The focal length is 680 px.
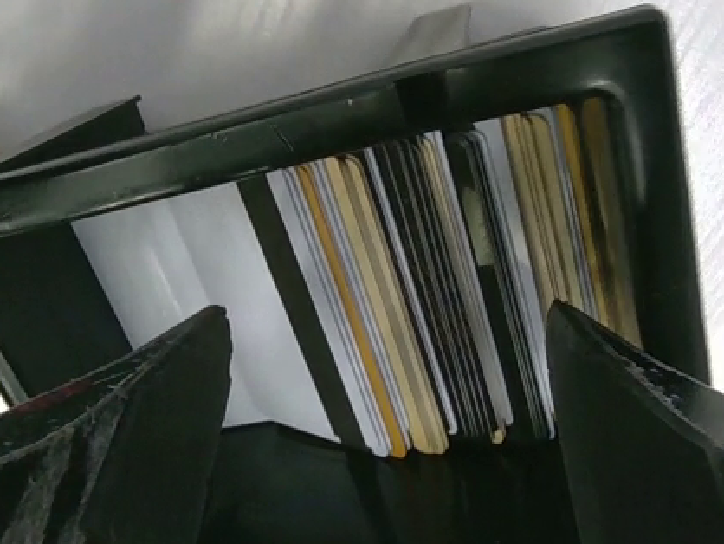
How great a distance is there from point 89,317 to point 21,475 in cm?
13.7

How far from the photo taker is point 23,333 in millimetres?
162

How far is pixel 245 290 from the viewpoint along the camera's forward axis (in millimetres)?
206

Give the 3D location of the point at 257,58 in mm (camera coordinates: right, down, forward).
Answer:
(-27, -56, 175)

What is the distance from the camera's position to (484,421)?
7.41 inches

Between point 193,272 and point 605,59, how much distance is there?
0.483 ft

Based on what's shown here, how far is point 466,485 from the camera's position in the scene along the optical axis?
181 mm

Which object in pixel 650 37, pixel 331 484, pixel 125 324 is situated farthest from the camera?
pixel 125 324

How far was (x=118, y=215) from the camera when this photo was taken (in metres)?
0.20

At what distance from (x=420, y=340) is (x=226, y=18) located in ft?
0.32

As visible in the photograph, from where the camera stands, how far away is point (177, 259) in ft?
0.67

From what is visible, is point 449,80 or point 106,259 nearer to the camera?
point 449,80

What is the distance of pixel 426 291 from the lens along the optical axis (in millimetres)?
171

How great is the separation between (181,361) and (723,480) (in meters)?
0.08

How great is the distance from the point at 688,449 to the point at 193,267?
0.515 ft

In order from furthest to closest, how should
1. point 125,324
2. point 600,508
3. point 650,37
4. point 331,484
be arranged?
point 125,324, point 331,484, point 600,508, point 650,37

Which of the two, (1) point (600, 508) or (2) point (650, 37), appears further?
(1) point (600, 508)

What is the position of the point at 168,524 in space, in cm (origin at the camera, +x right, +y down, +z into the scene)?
(-3.1, 4.0, 11.2)

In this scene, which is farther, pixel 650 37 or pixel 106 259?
pixel 106 259

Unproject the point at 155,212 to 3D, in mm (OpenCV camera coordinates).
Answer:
(-60, -17, 199)

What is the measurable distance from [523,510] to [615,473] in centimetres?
7.1

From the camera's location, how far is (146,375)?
104 millimetres

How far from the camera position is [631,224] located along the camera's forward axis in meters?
0.10
